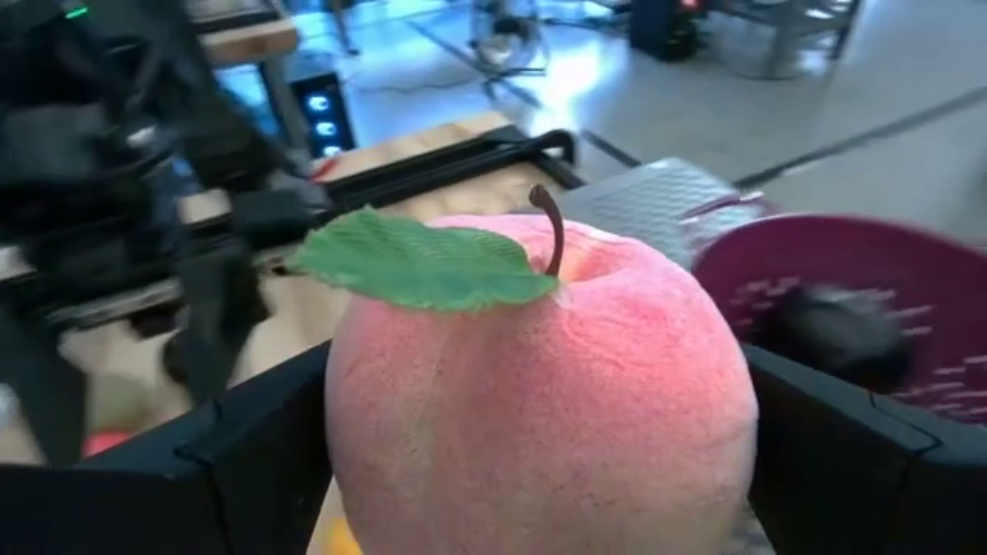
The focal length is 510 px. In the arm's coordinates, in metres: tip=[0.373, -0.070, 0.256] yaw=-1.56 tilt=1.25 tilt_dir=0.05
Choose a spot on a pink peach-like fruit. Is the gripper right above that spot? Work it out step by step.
Pink peach-like fruit: at (538, 384)
Going straight down, the gripper lands at: (540, 361)
Gap right in the image ≈ 0.000 m
Gap up in the image ≈ -0.029 m
Image right, in the arm's axes = (cos(yaw), sin(yaw)) = (cos(-1.56), sin(-1.56)) = (0.011, -1.000)
Image up, in the arm's axes = (-sin(yaw), cos(yaw)) = (1.000, 0.011)
Move = gap right × image right + gap up × image up = 0.000 × (0.011, -1.000) + (-0.029) × (1.000, 0.011) = (-0.029, 0.000) m
New position = tip + move = (0.373, -0.070) + (-0.029, 0.000) = (0.344, -0.070) m
Length of the move = √((-0.029)² + 0.000²) = 0.029 m
Lined up (within 0.02 m)? 0.029 ≥ 0.02, so no
